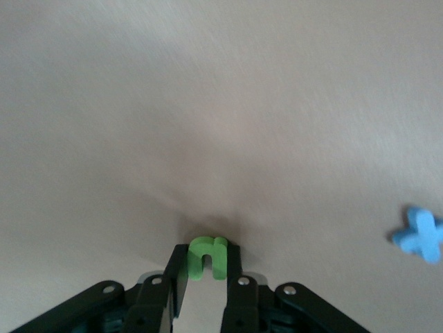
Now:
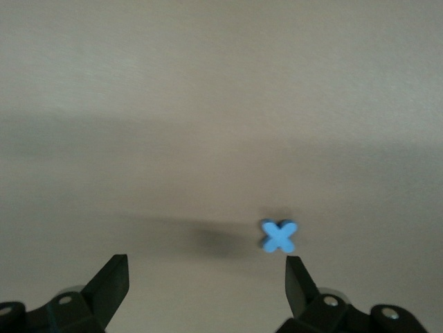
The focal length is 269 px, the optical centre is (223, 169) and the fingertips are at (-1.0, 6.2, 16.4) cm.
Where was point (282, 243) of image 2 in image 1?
[427, 248]
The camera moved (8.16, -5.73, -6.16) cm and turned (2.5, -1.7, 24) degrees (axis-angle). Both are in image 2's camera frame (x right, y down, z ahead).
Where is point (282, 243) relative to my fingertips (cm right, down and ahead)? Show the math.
In image 1: (427, 248)
Lens distortion: small
Corrected for the turn = (427, 248) rotated by (-2.5, 1.7, -24) degrees = (459, 168)
Disparity in x = 459 - 282 = 177 px
Pixels from centre = 459 - 223 = 236 px
Depth = (focal length · move right - pixels from centre · move ahead) / disparity = (269 · 8.16 - 236 · (-6.16)) / 177 = (2195.04 - (-1453.76)) / 177 = 3648.8 / 177 = 20.6 cm
Right of the camera = (x - centre x) · depth / focal length = (282 - 223) · 20.6 / 269 = 4.5 cm
Down from the camera = (y - centre y) · depth / focal length = (243 - 169) · 20.6 / 269 = 5.7 cm
Offset = (right, down, depth) - fingertips = (4.5, 5.7, 20.6) - (-1.0, 6.2, 16.4) = (5.5, -0.5, 4.2) cm
Between the fingers? no
